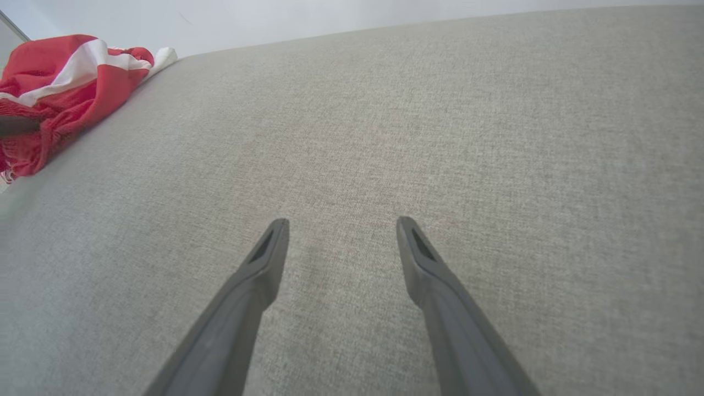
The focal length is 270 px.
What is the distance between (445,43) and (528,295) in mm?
210

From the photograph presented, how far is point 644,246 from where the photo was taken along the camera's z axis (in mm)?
96

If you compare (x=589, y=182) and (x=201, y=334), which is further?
(x=589, y=182)

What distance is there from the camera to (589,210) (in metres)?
0.108

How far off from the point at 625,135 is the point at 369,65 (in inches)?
6.92

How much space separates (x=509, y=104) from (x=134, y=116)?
37.1 centimetres

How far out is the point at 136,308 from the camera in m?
0.148

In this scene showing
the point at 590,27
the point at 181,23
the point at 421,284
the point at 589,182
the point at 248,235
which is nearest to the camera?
the point at 421,284

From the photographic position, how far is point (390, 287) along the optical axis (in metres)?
0.114

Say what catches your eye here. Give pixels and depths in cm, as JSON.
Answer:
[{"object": "pale wall", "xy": [275, 22], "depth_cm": 50.4}, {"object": "garment", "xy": [60, 77], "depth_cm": 30.5}]

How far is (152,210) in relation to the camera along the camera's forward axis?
0.185m

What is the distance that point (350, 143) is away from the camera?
16.8 cm

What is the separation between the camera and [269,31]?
0.522 meters

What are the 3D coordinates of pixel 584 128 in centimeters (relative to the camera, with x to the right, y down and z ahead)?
(11.6, -4.5, 13.1)

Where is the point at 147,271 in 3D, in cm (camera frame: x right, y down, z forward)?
(-12.3, 3.2, 15.8)

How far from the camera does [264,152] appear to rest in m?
0.185

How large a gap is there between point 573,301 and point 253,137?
0.206m

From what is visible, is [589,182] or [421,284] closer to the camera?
[421,284]
